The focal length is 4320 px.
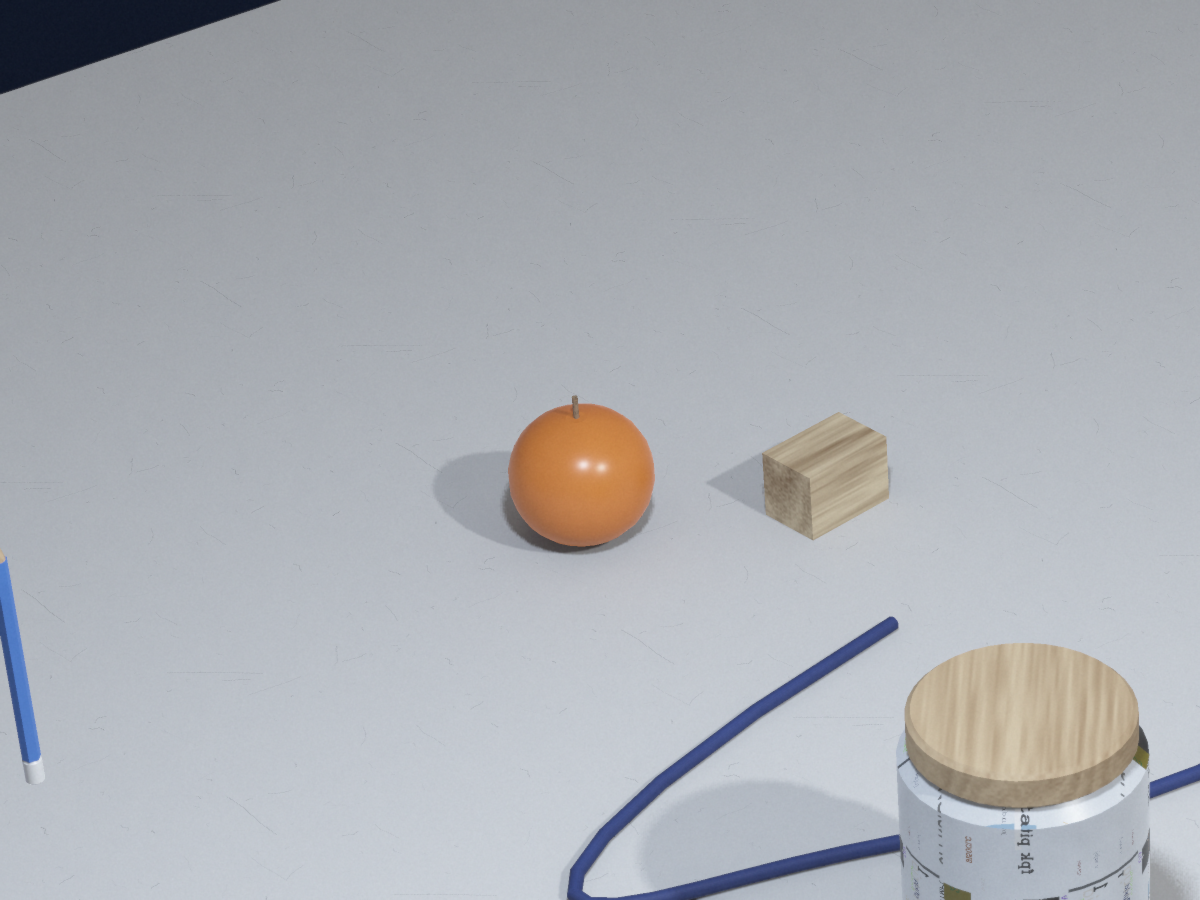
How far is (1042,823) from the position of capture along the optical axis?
148.1cm

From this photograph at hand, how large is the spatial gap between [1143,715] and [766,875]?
17.8 centimetres

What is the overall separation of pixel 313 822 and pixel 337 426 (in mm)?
293

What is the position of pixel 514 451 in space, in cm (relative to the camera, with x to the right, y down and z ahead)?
(-3.6, 0.1, 182.2)

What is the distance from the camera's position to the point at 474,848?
1662 mm

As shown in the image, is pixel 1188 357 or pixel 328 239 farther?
pixel 328 239

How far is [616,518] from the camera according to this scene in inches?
71.21

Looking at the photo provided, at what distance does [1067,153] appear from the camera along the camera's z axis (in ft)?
6.880

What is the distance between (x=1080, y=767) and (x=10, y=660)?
0.381 m

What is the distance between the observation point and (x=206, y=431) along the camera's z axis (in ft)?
6.350

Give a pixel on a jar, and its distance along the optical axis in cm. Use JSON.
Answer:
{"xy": [1023, 780], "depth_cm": 147.4}

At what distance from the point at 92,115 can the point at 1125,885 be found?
884 mm

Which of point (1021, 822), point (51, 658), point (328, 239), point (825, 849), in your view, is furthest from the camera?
point (328, 239)

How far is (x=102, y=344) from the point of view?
2.008 m

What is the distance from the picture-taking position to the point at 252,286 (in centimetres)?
204.4

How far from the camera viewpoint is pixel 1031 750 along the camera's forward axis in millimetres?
1485

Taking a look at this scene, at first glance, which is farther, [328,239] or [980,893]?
[328,239]

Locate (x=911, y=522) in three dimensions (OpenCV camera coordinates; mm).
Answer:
(132, 31, 1832)
